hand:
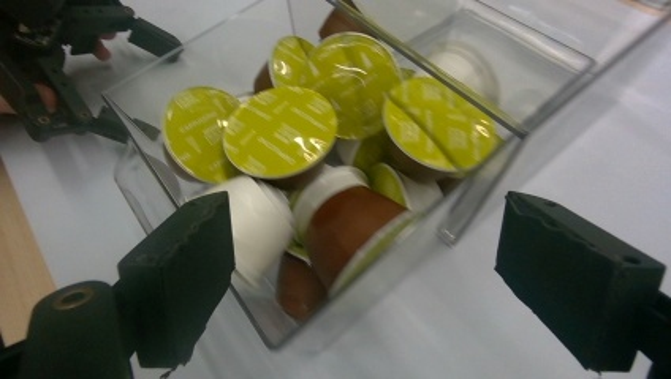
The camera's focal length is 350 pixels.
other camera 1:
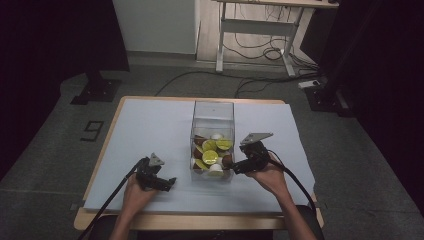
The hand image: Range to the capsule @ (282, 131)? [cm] 15.6
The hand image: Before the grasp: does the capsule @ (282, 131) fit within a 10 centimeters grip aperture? yes
